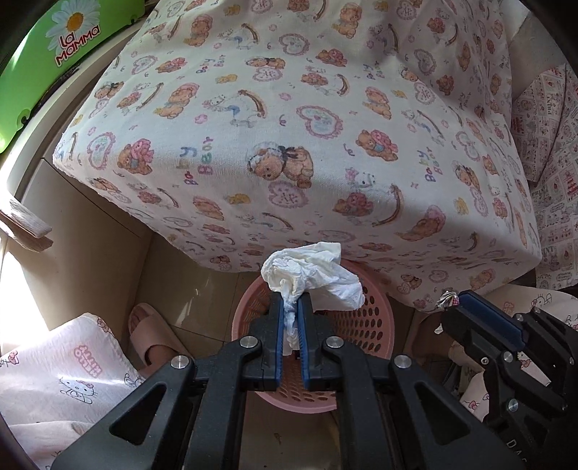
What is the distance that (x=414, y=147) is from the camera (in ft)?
0.469

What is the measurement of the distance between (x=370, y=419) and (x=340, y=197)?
0.367 feet

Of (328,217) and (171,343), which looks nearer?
(328,217)

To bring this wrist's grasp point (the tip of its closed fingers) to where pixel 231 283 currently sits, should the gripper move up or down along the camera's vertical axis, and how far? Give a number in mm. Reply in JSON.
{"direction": "down", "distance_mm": 64}

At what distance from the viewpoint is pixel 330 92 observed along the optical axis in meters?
0.151

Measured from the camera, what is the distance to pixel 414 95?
0.172 m

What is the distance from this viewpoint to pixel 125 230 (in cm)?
37.4

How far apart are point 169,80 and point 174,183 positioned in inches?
4.37

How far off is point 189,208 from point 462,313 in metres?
0.211

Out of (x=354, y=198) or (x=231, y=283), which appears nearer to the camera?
(x=354, y=198)

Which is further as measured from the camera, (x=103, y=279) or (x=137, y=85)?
(x=103, y=279)

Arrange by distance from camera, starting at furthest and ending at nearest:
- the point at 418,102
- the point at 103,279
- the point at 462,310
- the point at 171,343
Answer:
1. the point at 171,343
2. the point at 103,279
3. the point at 418,102
4. the point at 462,310

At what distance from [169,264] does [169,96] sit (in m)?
0.452

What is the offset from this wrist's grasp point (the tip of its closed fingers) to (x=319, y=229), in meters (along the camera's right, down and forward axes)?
(0.026, -0.044, 0.049)

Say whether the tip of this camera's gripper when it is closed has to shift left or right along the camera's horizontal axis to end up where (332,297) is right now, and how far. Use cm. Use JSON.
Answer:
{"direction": "right", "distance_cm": 2.5}

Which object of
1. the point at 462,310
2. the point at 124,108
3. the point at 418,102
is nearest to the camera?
the point at 462,310

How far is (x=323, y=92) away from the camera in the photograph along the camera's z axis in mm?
151

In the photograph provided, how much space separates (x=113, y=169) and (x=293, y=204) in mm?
136

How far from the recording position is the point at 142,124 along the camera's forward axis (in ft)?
0.398

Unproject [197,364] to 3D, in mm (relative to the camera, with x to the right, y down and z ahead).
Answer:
(-33, 46, 68)

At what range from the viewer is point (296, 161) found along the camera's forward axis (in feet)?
0.401

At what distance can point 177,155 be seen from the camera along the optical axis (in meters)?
0.116

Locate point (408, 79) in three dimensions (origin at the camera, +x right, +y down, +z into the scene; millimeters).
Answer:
(133, -178, 168)

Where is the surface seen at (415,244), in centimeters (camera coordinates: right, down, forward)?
(11.2, 0.3, 17.1)

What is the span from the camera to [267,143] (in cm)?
12.4

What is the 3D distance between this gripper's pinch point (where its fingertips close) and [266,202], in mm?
64

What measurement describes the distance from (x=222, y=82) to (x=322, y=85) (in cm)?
8.4
